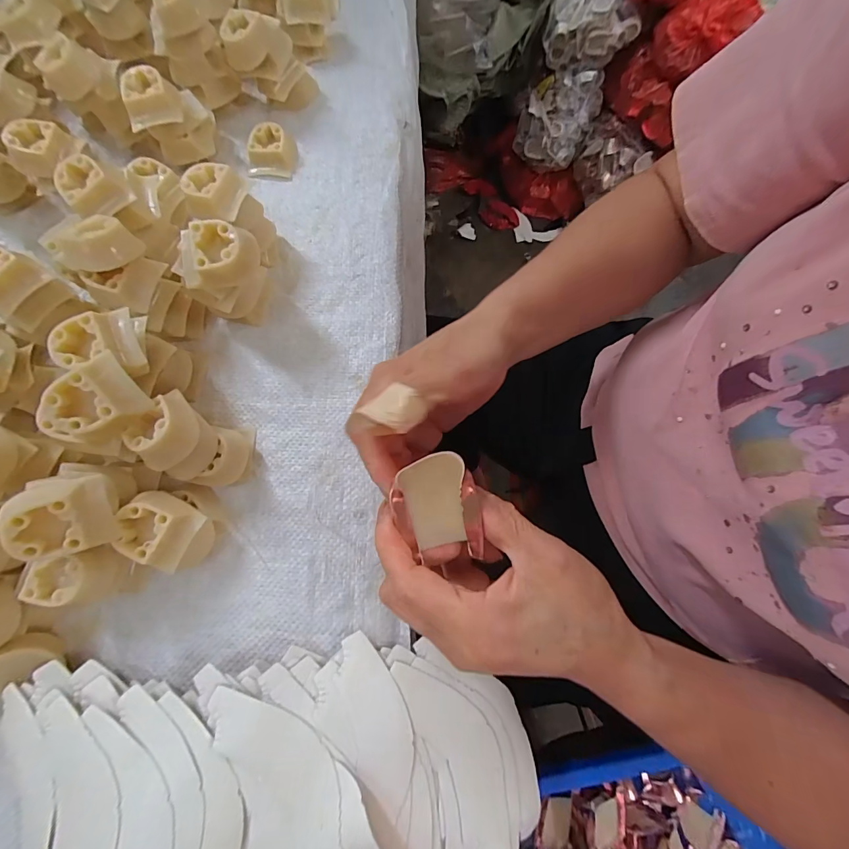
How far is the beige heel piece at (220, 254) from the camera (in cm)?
24.5
